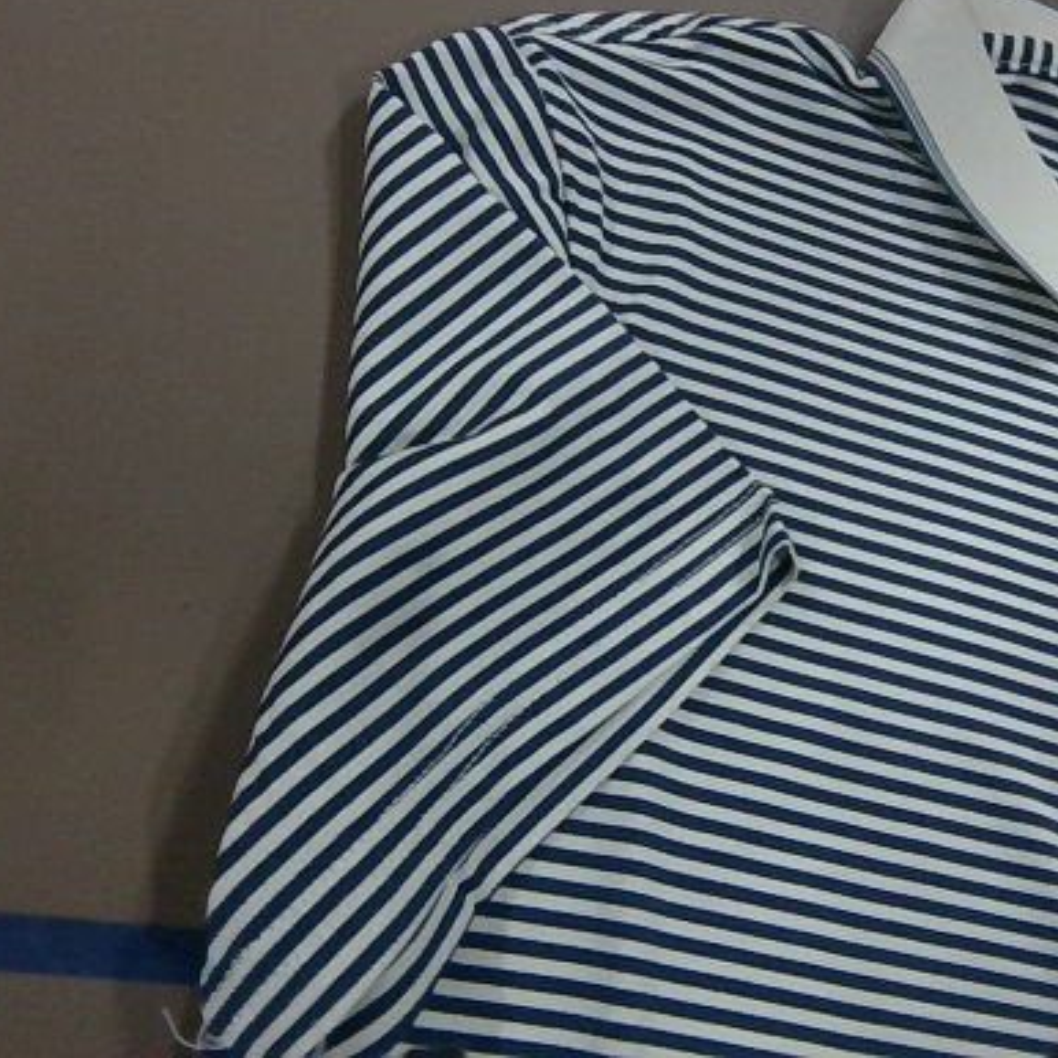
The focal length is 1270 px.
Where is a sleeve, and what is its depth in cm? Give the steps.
Location: (546, 549)
Edge pixels: (324, 532), (754, 617)
Span in the image = sqrt((754 - 324)^2 + (617 - 532)^2) = 438 px
Physical span ≈ 10.1 cm
Distance from the camera = focal length * physical span / span in the image = 1270 * 10.1 / 438 = 29.3 cm
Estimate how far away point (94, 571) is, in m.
0.260
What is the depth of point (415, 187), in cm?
30.5
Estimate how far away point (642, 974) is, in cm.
26.9
